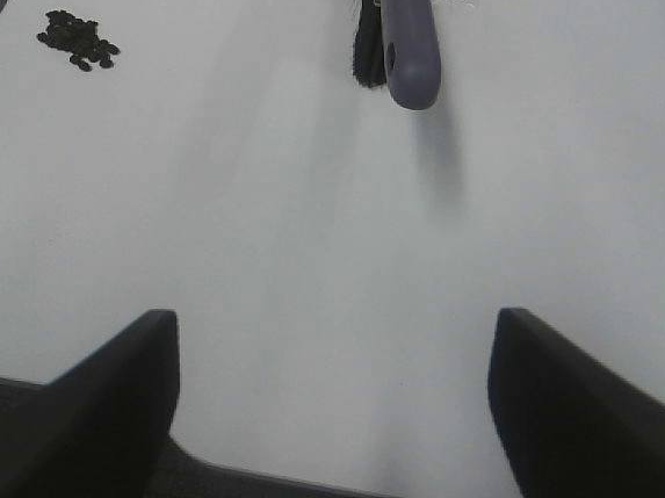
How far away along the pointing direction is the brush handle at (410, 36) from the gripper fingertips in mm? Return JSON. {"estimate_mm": 211}
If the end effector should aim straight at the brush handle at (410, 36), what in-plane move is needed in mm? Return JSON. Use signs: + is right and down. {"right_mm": 44, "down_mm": -43}
